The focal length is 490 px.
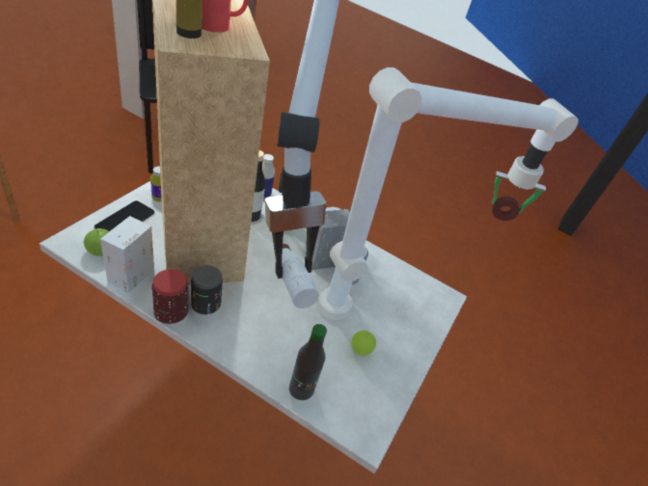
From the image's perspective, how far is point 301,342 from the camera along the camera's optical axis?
4.085 feet

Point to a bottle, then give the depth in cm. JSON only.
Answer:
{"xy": [297, 280], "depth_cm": 96.7}

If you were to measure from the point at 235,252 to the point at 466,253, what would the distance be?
184.3 centimetres

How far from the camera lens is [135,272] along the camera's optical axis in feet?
4.094

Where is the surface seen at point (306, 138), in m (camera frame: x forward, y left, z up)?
(0.806, 0.028, 0.170)

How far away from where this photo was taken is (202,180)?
108.5 cm

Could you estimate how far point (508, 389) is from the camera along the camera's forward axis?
7.126 feet

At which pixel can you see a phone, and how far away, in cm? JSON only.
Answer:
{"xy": [123, 213], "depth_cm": 144.1}

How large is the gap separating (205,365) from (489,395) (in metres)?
1.215

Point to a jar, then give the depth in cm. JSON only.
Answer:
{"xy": [170, 296], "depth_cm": 114.8}

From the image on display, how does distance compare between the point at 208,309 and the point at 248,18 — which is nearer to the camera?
the point at 248,18

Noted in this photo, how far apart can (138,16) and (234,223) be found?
6.183 ft

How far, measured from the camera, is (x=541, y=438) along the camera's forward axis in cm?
202.4

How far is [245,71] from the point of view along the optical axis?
932mm

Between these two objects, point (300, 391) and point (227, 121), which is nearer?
point (227, 121)

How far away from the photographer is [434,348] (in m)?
1.306

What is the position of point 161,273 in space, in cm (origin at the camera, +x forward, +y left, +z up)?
(117.1, 37.3, -7.0)

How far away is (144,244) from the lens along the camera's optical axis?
1229 millimetres

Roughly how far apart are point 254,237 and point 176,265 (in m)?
0.288

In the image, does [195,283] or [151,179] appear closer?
[195,283]
